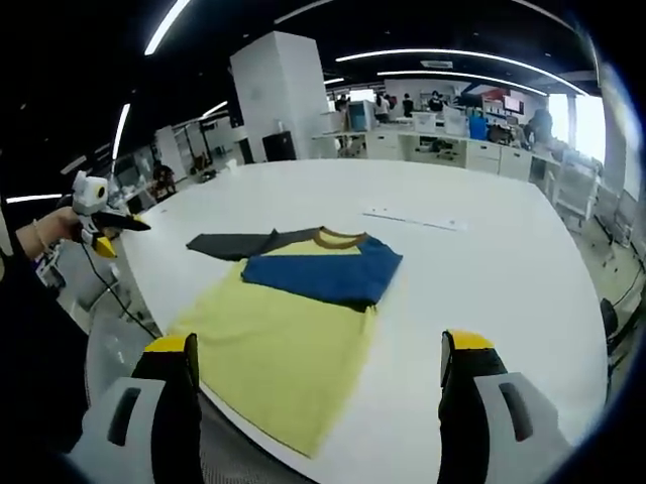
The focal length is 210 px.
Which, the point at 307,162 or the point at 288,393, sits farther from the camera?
the point at 307,162

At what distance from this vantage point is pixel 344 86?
5.408m

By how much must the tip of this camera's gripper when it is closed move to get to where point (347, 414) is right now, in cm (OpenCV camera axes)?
(2.4, 15.5, 6.9)

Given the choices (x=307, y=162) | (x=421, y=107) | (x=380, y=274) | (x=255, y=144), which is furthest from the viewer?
(x=421, y=107)

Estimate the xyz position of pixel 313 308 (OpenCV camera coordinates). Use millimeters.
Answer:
(-9, 110, 352)

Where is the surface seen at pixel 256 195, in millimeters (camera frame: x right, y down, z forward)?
(-274, -213, 907)

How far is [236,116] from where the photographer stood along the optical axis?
3003 millimetres

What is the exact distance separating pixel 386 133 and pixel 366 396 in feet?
7.967

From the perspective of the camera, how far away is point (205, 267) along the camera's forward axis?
51.2 cm

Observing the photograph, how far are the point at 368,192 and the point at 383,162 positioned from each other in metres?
0.401

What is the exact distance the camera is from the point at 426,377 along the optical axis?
21.3 cm

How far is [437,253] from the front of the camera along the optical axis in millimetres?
404

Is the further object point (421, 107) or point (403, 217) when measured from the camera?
point (421, 107)

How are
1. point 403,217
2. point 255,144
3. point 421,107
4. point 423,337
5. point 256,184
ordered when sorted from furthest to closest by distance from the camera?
point 421,107, point 255,144, point 256,184, point 403,217, point 423,337

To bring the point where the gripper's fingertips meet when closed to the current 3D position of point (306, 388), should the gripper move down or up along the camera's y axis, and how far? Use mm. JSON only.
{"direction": "down", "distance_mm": 137}

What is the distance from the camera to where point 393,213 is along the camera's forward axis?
22.48 inches

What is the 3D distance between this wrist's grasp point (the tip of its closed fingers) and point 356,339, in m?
0.184

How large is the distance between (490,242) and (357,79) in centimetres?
709.8

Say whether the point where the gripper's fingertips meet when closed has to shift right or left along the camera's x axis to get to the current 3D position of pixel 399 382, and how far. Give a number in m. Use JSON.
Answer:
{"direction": "right", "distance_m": 0.093}

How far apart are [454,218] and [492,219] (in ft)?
0.415

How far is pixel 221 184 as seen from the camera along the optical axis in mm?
1283

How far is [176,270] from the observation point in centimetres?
52.5

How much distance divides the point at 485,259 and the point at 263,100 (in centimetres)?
330.5

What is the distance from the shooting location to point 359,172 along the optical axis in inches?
35.95

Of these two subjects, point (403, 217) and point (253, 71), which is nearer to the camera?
point (403, 217)

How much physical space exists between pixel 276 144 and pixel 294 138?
29.1 cm

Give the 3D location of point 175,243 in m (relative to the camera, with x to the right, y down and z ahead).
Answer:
(-0.541, 0.001, 0.678)
